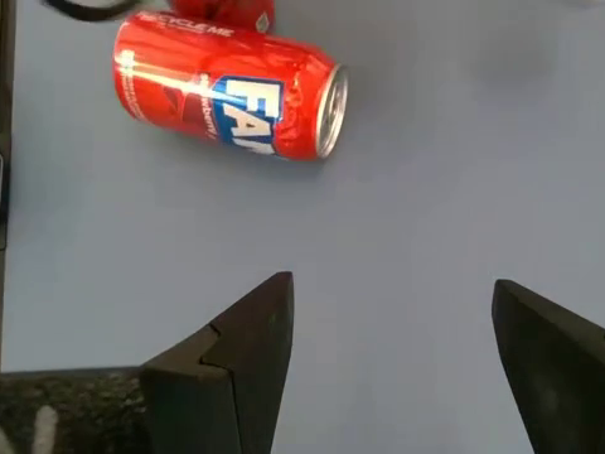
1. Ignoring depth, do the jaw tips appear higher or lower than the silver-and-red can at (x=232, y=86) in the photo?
lower
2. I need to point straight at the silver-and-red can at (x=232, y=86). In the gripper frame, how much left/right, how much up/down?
left: 7.5 cm / up: 5.1 cm
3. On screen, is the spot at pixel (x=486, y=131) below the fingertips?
no
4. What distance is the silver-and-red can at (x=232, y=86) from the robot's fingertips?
15.2 cm
